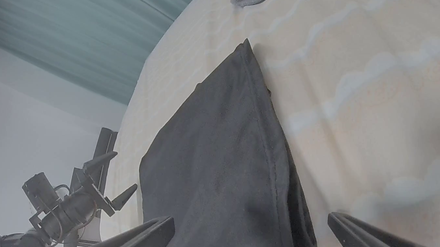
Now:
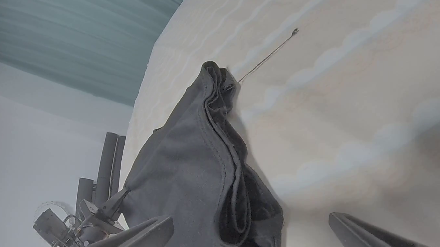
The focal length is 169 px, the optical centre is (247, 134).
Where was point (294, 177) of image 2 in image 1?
hidden
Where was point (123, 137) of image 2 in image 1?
[115, 132]
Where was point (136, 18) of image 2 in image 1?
[133, 28]
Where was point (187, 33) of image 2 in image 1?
[152, 89]
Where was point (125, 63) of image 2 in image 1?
[122, 67]
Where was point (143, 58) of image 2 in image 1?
[138, 64]
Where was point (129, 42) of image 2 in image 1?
[126, 49]
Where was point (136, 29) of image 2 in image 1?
[133, 38]
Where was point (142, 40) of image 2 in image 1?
[138, 48]
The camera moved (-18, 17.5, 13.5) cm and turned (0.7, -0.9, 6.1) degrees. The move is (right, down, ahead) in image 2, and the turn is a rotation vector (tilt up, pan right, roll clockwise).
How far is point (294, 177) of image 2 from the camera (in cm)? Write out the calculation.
In image 1: hidden, so can't triangulate
Estimated depth ~ 11.1 cm
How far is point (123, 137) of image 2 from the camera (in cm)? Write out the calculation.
In image 1: (115, 132)
Lens distortion: too large to triangulate
Estimated depth ~ 193.2 cm
